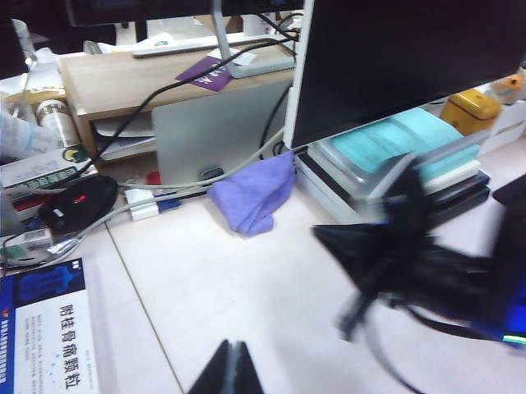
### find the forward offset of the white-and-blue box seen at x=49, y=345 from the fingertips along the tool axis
8.3 inches.

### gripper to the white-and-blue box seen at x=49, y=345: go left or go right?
Left.

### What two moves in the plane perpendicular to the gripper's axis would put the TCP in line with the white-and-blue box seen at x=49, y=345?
Left: 9.1 inches, down: 10.2 inches.

